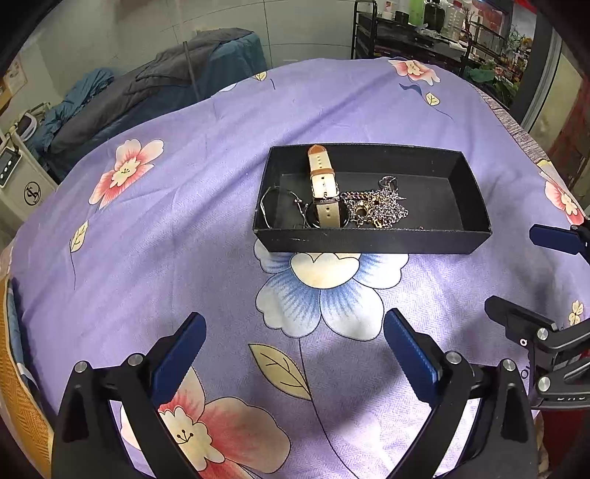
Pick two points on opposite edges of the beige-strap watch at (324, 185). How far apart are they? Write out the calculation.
Actual size ~ 1.8 cm
Edge pixels: (311, 188), (336, 184)
Size in pixels = sqrt((336 - 311)**2 + (188 - 184)**2) = 25 px
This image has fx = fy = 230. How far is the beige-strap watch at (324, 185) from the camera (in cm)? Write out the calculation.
Distance = focal length * actual size / size in pixels = 230 * 1.8 / 25 = 16.6 cm
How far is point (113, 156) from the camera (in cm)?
30.8
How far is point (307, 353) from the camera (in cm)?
16.0
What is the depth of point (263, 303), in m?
0.184
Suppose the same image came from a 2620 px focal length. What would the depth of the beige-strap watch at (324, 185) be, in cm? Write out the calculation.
Distance = focal length * actual size / size in pixels = 2620 * 1.8 / 25 = 188.6 cm
